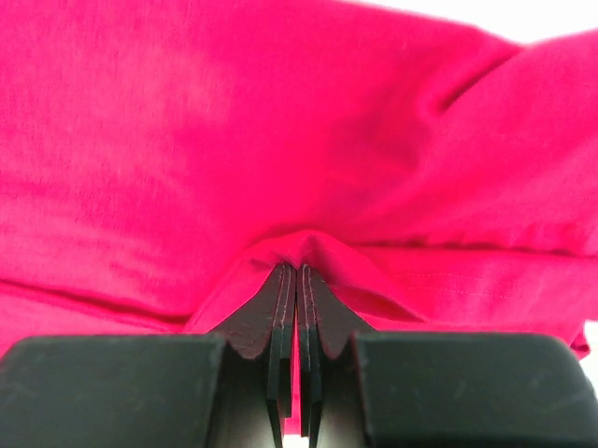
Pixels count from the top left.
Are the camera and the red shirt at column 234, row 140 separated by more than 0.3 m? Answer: no
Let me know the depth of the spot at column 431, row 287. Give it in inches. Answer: 7 in from the camera.
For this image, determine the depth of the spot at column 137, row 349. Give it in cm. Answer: 3 cm.
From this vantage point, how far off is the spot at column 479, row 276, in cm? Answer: I'd say 18 cm.
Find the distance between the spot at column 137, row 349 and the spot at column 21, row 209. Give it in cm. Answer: About 16 cm.
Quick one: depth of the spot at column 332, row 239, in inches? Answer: Roughly 7 in from the viewpoint.
